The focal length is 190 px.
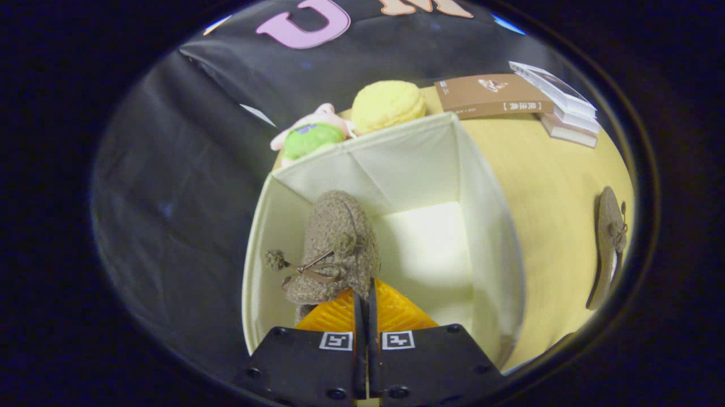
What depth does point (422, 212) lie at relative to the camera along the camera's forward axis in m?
0.26

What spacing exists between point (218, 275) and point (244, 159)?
511mm

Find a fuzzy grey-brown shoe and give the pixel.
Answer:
[335,249]

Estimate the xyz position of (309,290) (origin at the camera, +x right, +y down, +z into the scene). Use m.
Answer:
(-0.036, 0.066, 0.108)

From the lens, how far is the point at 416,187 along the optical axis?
8.38 inches

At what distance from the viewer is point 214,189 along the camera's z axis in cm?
49.9

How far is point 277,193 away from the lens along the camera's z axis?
198mm

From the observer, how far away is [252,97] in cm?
58.4

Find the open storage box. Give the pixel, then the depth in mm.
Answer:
(487,226), 116 mm

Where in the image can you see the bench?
(544, 186)

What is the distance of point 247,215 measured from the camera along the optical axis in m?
0.60

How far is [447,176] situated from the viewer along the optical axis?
186mm

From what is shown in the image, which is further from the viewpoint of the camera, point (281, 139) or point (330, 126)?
point (281, 139)

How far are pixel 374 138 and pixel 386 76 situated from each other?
636 millimetres

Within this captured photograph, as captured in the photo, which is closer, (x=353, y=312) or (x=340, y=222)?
(x=353, y=312)

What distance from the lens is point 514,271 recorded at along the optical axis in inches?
2.67

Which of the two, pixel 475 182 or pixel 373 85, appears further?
pixel 373 85

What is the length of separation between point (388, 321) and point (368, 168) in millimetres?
154

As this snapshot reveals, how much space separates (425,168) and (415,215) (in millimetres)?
104

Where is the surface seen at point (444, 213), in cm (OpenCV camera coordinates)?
(11.4, 1.5, 24.0)
